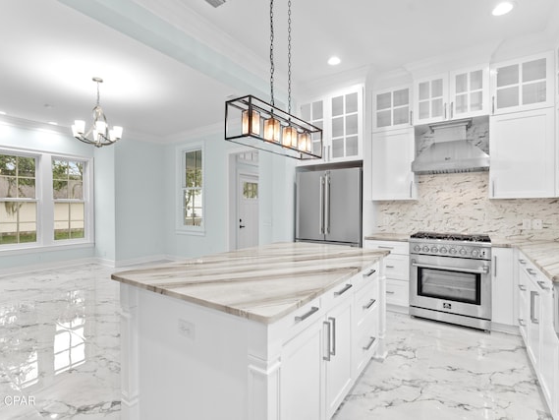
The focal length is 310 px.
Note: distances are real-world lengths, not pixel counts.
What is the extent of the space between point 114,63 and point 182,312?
326 cm

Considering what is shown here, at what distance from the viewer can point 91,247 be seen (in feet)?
22.6

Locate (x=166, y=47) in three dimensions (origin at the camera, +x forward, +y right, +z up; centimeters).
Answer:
(273, -98, 141)

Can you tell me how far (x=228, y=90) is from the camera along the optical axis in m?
4.40

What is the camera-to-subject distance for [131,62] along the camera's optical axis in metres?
3.50

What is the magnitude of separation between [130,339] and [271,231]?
322cm

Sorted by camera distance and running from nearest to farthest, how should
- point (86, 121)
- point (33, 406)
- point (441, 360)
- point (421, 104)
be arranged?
point (33, 406) → point (441, 360) → point (421, 104) → point (86, 121)

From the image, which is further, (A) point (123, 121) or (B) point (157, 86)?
(A) point (123, 121)

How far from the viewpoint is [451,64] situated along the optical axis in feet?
11.7

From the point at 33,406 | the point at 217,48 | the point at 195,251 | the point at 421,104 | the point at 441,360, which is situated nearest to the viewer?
the point at 33,406

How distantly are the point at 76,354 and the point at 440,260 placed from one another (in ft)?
11.7

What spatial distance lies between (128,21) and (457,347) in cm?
383

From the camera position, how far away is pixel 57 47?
3.16 meters

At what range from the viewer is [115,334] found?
3091mm

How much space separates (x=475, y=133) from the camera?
12.3 ft

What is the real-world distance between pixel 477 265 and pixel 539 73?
2.03m

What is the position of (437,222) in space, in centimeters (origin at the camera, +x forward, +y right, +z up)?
(395, 199, -16)

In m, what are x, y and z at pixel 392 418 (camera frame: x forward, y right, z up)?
(1.87, 0.67, -1.24)

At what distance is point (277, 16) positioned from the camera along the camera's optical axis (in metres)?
2.82

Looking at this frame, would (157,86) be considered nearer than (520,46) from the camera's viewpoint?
No

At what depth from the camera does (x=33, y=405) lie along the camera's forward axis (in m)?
1.98

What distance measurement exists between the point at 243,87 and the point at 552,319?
3381mm

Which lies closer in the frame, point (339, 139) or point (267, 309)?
point (267, 309)
